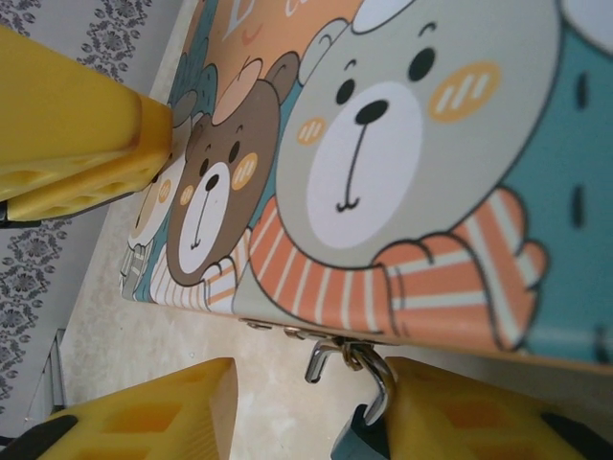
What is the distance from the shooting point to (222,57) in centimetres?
10.7

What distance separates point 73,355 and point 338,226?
55.9 centimetres

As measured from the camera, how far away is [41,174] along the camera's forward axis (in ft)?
0.304

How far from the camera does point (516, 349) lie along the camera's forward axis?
0.030m

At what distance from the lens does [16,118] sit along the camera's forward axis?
0.078 meters

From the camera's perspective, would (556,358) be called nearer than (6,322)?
Yes

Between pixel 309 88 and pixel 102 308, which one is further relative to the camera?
pixel 102 308

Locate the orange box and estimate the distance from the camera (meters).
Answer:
(412, 144), 0.042 meters

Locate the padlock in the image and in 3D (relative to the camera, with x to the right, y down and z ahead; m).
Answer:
(359,443), at (0.012, 0.046, 0.082)

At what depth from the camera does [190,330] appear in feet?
0.792

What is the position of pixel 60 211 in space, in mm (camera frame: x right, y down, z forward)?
(-84, -8, 128)

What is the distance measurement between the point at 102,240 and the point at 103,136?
0.525m

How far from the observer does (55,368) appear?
0.560 meters

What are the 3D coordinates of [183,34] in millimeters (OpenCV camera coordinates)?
(-173, -280, 524)

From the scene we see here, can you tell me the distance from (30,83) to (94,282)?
50.1 cm

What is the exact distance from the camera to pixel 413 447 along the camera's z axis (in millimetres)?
69

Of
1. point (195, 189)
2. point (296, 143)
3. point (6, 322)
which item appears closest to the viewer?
point (296, 143)

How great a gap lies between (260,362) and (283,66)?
5.44 inches

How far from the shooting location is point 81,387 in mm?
408
